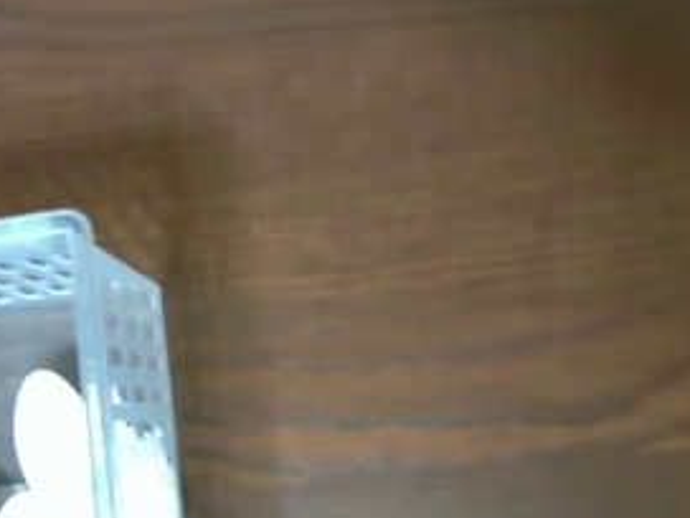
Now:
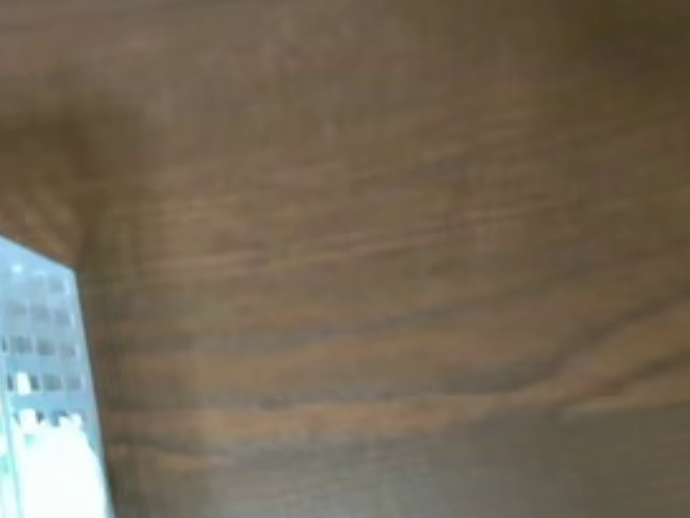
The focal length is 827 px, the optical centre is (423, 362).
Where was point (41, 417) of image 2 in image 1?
[130, 428]
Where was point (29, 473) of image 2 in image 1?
[121, 482]
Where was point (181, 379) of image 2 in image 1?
[259, 397]
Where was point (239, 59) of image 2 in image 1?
[333, 87]
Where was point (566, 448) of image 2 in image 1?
[640, 484]
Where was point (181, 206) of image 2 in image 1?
[268, 227]
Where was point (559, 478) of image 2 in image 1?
[631, 515]
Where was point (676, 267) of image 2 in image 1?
out of view
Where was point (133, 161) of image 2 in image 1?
[223, 181]
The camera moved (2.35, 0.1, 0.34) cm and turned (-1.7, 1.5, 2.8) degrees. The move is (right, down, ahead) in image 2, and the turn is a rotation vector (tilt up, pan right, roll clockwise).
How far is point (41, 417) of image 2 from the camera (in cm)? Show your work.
Match in image 1: (130, 428)
Lens distortion: small
Without the rotation = (130, 428) rotated by (1.7, -1.5, -2.8) degrees = (109, 419)
Shift in x = 109 - 41 = 68 px
Pixels from centre = 109 - 423 = -314 px
Depth = (focal length * move right - pixels from centre * move ahead) / shift = (827 * 2.35 - (-314) * 0.34) / 68 = (1943.45 - (-106.76)) / 68 = 2050.21 / 68 = 30.2 cm
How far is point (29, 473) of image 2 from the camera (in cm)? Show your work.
Match in image 1: (121, 482)
Lens distortion: small
Without the rotation = (121, 482) rotated by (1.7, -1.5, -2.8) degrees = (103, 473)
Shift in x = 103 - 29 = 74 px
Pixels from centre = 103 - 423 = -320 px
Depth = (focal length * move right - pixels from centre * move ahead) / shift = (827 * 2.35 - (-320) * 0.34) / 74 = (1943.45 - (-108.8)) / 74 = 2052.25 / 74 = 27.7 cm
